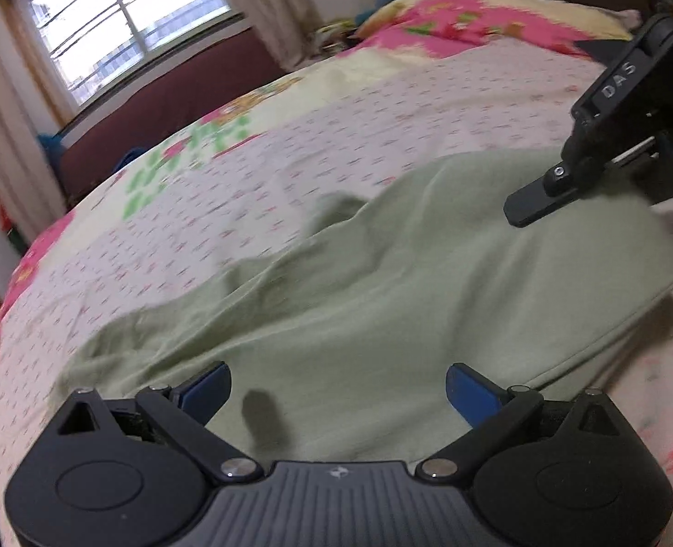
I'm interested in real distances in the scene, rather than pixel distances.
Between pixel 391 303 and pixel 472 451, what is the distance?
0.104 meters

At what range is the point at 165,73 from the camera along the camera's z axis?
1.615m

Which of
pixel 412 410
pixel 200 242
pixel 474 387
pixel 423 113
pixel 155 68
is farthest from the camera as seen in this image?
pixel 155 68

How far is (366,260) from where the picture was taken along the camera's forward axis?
0.606 ft

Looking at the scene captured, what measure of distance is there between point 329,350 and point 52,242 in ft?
3.396

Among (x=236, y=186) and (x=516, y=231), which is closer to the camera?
(x=516, y=231)

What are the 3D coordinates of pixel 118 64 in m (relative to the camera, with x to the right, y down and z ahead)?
(-1.427, -1.389, 1.595)

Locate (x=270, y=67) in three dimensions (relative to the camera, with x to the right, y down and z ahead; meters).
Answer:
(-0.380, -1.192, 1.698)

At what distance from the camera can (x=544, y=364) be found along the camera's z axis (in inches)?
4.78

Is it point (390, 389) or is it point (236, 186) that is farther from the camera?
point (236, 186)

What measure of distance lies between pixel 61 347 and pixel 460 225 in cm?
40.5

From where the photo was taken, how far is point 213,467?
0.058 m

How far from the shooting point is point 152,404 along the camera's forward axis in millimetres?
77

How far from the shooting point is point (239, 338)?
173 millimetres

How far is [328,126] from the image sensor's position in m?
0.471

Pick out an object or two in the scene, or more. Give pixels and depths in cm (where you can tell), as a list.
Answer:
- window (123, 36)
- dark red bench (174, 104): 164.1 cm
- flowered bed sheet (335, 119): 48.7 cm
- pale green pants (381, 288): 17.2 cm

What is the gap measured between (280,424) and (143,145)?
2031 millimetres

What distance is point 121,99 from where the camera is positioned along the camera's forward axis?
1.600 metres
